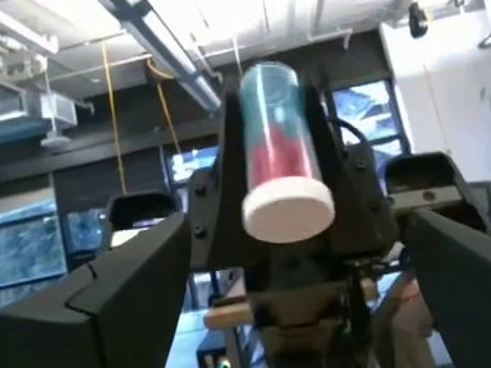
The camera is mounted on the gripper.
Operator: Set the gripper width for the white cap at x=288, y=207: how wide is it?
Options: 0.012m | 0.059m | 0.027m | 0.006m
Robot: 0.027m
